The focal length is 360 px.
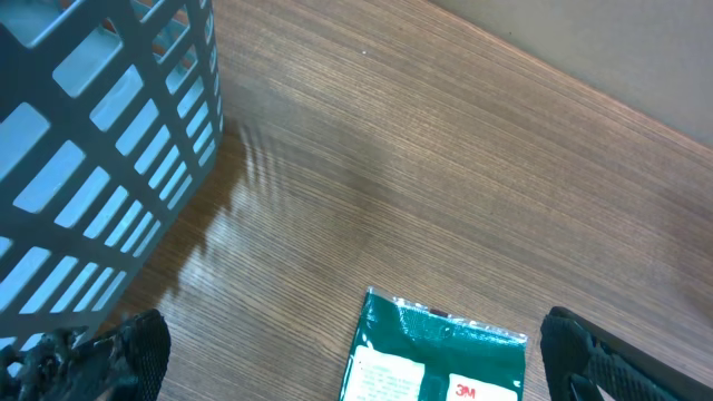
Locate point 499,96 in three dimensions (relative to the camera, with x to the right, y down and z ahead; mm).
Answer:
(151, -112, 385)

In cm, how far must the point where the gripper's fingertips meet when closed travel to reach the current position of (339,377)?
20.0

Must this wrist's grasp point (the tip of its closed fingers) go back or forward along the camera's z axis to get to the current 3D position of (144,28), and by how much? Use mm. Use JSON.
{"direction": "forward", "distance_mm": 42}

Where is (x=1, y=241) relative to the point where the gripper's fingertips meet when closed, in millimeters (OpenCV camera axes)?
(-120, -20, 26)

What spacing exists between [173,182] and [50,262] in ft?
0.29

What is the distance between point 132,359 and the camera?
0.254ft

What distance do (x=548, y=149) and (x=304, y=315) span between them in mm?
291

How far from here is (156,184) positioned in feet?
0.67

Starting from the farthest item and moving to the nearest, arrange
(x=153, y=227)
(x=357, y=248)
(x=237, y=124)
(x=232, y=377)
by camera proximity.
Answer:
(x=237, y=124)
(x=357, y=248)
(x=232, y=377)
(x=153, y=227)

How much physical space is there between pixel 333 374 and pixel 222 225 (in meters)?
0.15

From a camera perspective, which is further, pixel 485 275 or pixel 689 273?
pixel 689 273

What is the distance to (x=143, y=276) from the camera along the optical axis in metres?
0.27

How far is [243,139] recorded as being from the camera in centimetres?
32.4

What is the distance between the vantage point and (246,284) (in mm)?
282

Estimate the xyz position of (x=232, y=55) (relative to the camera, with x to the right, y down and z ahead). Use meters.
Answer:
(-0.124, -0.144, 0.353)

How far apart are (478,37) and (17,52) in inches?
16.36

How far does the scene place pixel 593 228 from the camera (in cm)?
34.7

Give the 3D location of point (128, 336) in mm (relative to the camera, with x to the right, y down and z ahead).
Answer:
(-50, 29, 77)

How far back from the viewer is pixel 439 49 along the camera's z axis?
395mm

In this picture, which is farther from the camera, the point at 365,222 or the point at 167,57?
the point at 365,222

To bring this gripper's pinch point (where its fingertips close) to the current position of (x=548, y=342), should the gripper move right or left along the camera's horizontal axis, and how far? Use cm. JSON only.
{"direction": "right", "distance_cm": 4.8}

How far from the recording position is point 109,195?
0.16 meters

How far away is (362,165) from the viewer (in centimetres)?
33.3

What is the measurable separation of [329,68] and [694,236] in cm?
40.6

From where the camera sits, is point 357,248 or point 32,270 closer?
point 32,270

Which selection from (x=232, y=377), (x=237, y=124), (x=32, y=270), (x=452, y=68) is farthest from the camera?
(x=452, y=68)

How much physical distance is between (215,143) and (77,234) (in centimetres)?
13.1
